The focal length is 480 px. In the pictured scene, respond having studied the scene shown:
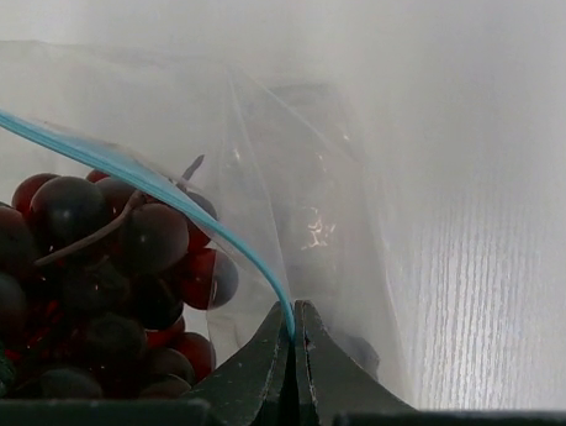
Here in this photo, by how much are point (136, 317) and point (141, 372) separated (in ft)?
0.051

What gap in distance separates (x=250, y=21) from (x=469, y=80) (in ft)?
0.364

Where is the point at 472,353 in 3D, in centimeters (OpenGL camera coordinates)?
(9.1, -6.7, -22.2)

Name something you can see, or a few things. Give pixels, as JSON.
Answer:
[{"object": "blue zip strip", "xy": [96, 147]}]

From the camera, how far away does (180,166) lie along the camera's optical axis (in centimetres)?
24.8

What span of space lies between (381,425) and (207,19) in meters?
0.250

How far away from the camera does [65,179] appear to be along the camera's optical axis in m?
0.138

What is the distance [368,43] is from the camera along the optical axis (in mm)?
239

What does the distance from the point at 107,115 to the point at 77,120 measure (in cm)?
1.7

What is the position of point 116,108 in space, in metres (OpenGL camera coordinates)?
(-0.085, 0.053, -0.255)

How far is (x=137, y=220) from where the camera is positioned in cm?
13.6

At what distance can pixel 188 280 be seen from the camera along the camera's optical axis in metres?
0.149

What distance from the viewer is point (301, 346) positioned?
105mm

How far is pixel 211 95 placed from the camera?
24.9 centimetres

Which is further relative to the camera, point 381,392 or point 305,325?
point 305,325

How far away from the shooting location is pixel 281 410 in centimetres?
7.6

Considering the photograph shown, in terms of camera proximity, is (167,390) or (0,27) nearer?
(167,390)
